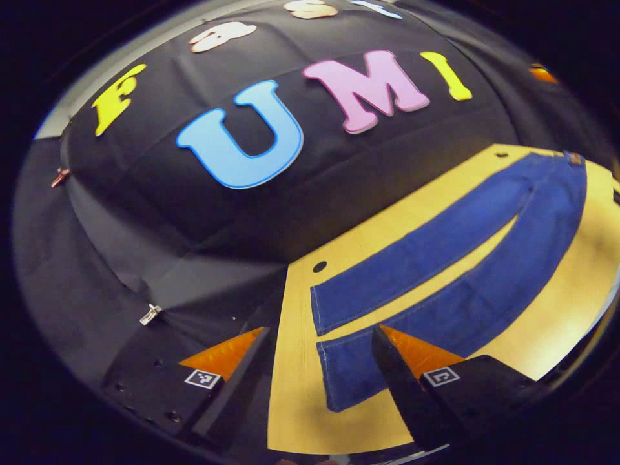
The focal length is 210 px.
i need the depth for the wooden table at (294, 361)
Options: 21 cm | 32 cm | 14 cm
Answer:
32 cm
camera-to-pixel (199, 290) minus camera-to-pixel (234, 118)?
Options: 9 cm | 16 cm
Answer:
16 cm
depth of pixel (348, 184) relative to pixel (285, 357), how much more
Options: 19 cm | 30 cm
Answer:
30 cm
Give me the depth of pixel (399, 172).
Options: 202 cm | 65 cm | 37 cm | 114 cm
Answer:
65 cm
